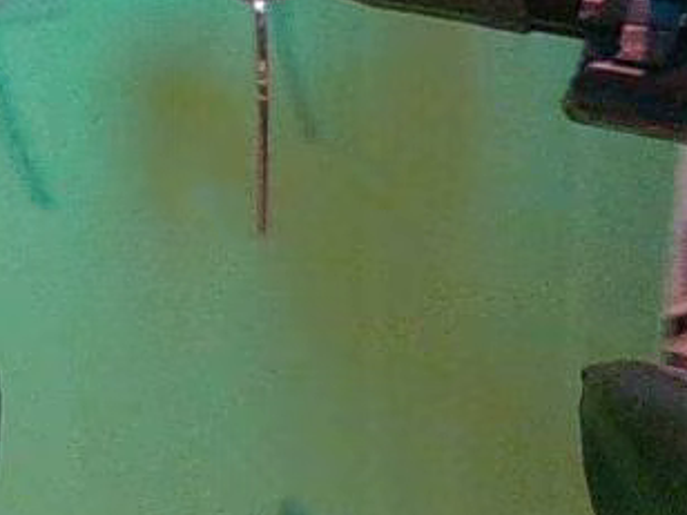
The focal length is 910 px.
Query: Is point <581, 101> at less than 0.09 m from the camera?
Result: Nope
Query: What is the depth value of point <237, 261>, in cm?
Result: 27.6 cm
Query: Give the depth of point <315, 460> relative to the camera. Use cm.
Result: 31.9 cm
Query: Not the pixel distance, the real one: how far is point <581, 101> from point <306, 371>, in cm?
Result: 15.9 cm
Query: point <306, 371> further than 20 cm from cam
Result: Yep
